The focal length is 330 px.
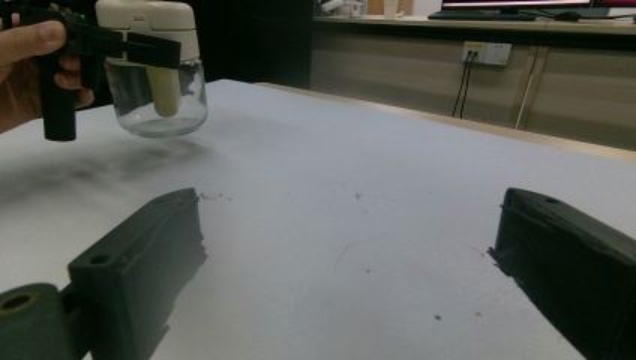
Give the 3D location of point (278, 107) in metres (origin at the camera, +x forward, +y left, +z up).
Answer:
(0.498, 0.060, 0.110)

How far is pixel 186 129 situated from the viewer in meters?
0.329

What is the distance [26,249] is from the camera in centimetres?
22.0

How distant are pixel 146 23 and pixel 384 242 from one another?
10.20 inches

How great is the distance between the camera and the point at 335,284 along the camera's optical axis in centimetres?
19.0

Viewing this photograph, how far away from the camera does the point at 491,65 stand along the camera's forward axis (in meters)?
1.303

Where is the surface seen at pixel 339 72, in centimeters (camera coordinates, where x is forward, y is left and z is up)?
(167.0, -11.4, 54.7)

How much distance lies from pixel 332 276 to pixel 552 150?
0.309 meters

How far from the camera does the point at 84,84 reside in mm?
271

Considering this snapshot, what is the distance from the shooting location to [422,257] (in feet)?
0.683

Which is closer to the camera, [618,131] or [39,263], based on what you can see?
[39,263]

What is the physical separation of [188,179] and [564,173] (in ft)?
1.166

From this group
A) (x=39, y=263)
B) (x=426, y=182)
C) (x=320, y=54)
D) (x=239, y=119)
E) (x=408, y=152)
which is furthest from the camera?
(x=320, y=54)

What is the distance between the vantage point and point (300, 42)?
4.540 feet

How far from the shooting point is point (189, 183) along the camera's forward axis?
0.970ft

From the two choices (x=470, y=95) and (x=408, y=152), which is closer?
(x=408, y=152)

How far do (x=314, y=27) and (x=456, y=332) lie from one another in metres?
1.695

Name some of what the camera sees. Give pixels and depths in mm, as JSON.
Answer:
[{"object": "jar", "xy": [155, 71], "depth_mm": 290}]
